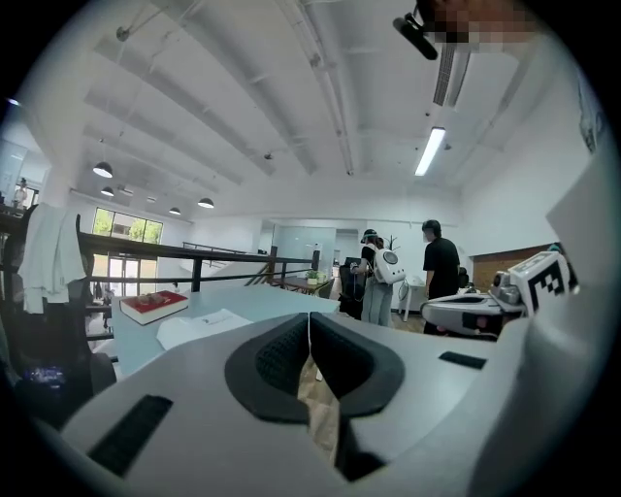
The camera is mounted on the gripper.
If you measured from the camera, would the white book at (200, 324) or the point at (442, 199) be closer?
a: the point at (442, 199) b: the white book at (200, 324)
b
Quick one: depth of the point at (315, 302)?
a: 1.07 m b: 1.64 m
a
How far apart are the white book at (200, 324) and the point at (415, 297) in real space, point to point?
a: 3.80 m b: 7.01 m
a
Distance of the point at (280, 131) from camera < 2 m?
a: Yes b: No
b
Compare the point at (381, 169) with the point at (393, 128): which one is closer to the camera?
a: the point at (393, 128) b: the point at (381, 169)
a
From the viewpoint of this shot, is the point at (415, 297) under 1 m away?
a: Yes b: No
b
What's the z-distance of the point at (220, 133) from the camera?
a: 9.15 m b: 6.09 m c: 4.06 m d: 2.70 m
d
